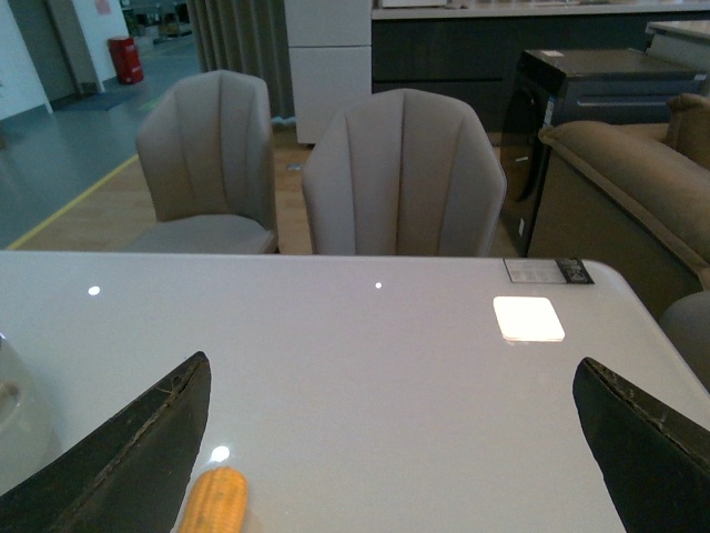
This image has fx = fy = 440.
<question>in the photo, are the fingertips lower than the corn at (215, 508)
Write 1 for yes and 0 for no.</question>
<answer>0</answer>
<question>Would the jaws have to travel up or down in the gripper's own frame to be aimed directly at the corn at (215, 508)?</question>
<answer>down</answer>
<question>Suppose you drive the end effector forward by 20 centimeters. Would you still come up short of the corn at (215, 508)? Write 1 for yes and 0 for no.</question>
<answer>0</answer>
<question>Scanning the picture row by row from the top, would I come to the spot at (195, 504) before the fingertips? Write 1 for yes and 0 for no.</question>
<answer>0</answer>
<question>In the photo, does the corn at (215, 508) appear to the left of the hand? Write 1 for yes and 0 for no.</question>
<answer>1</answer>
